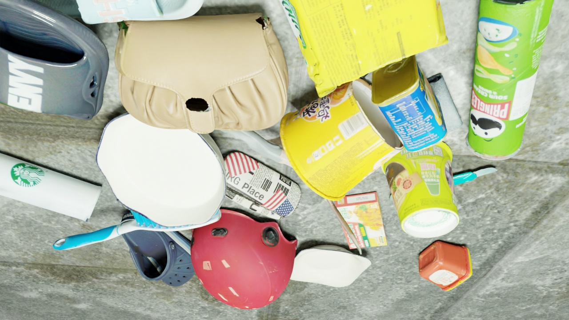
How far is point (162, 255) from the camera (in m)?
0.803
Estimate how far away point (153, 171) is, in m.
0.599
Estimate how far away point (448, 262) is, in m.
0.815
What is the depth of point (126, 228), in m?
0.699
